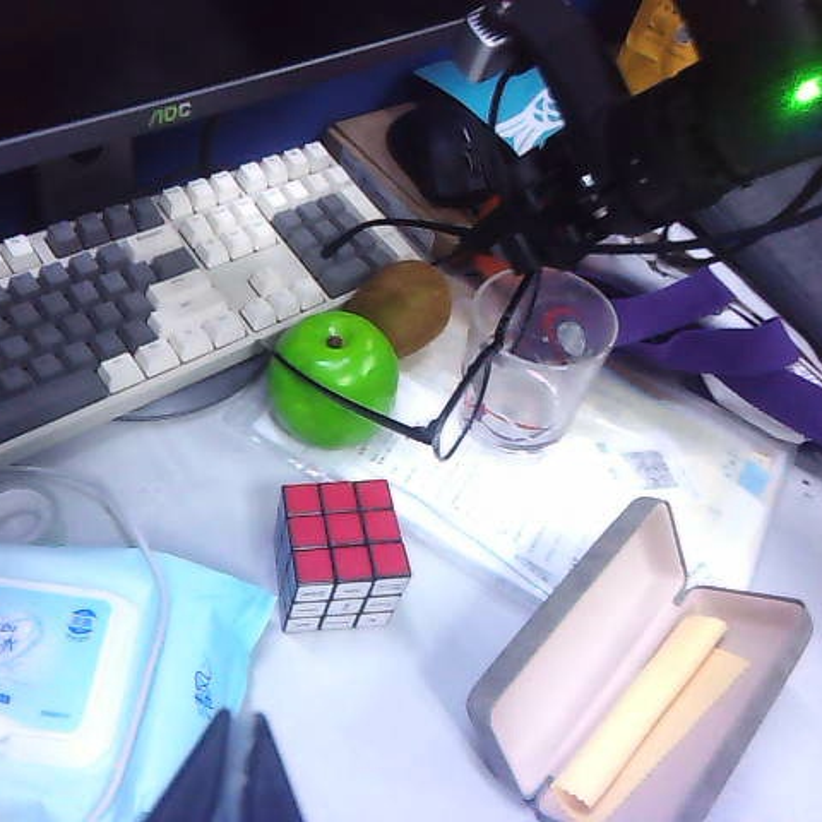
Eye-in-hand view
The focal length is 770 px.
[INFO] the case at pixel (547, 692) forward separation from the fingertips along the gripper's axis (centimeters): 22
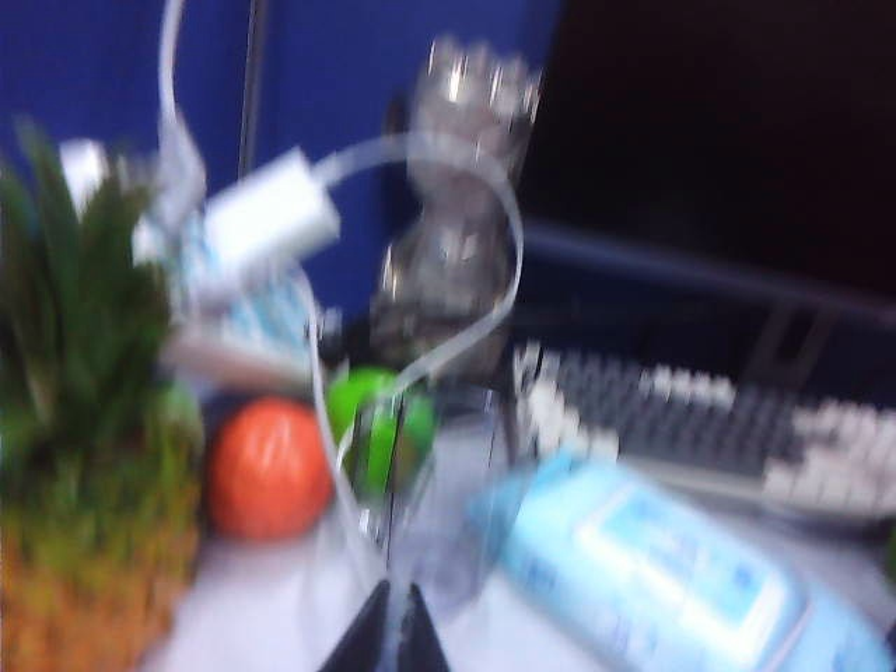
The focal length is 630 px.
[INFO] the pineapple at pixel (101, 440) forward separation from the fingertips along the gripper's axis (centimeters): 11
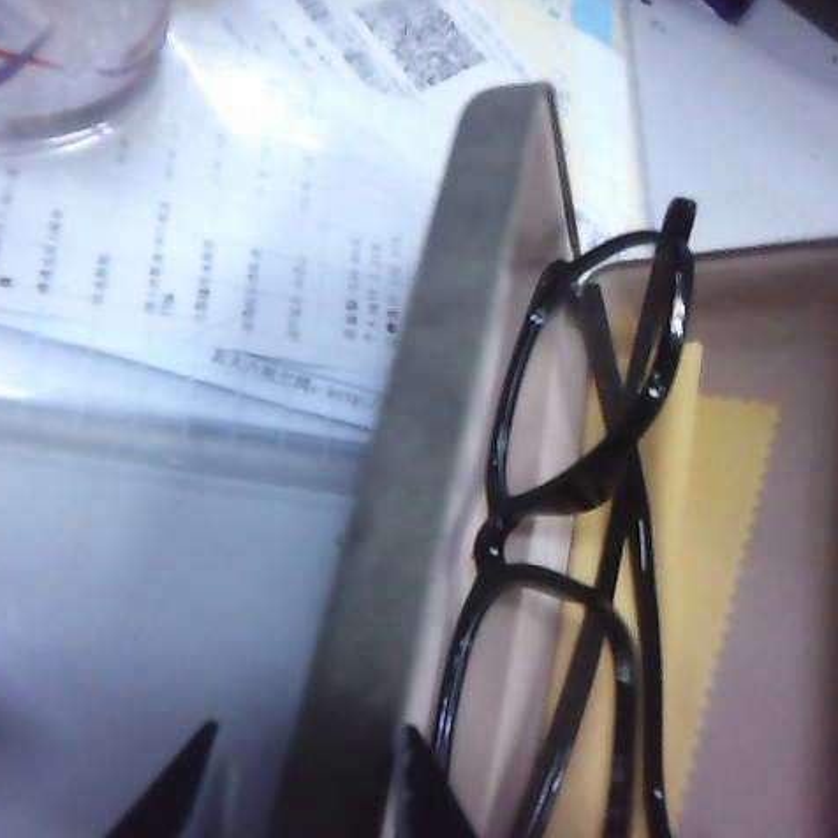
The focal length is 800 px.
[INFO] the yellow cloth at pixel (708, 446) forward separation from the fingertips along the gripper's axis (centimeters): 9
